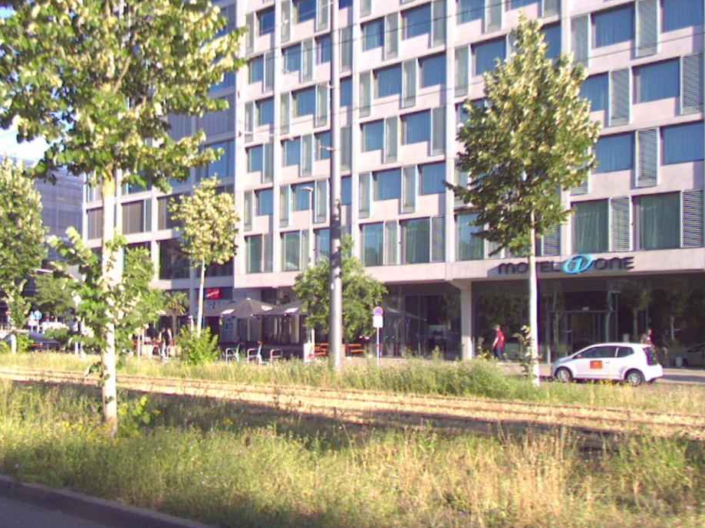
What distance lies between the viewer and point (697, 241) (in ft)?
115

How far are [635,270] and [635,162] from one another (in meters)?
4.65

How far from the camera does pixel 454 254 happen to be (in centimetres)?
4098

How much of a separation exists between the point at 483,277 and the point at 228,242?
65.0 ft

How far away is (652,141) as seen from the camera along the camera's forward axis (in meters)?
36.4

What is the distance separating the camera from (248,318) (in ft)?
144

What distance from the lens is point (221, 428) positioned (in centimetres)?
868

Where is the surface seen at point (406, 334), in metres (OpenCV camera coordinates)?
(2.87, 3.90, 44.39)

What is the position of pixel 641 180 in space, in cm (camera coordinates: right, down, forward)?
(1233, -346, 3650)

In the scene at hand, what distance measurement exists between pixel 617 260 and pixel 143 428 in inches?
1211

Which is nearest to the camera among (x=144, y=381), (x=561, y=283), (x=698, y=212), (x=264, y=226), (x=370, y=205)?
(x=144, y=381)

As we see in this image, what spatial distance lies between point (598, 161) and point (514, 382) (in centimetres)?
474

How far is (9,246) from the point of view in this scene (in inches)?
1092

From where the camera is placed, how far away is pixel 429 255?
41311 mm

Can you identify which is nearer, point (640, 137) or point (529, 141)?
point (529, 141)

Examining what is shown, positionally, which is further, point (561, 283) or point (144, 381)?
point (561, 283)

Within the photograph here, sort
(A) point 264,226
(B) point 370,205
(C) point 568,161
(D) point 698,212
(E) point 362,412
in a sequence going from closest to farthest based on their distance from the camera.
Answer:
1. (E) point 362,412
2. (C) point 568,161
3. (D) point 698,212
4. (B) point 370,205
5. (A) point 264,226

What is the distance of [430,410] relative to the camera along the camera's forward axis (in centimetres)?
1278

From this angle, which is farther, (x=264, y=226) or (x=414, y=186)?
(x=264, y=226)

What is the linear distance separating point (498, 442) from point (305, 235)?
1509 inches

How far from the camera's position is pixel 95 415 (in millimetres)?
8993

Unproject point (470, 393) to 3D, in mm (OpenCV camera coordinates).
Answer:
(2226, 2450, 15362)

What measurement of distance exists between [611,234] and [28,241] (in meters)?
25.3
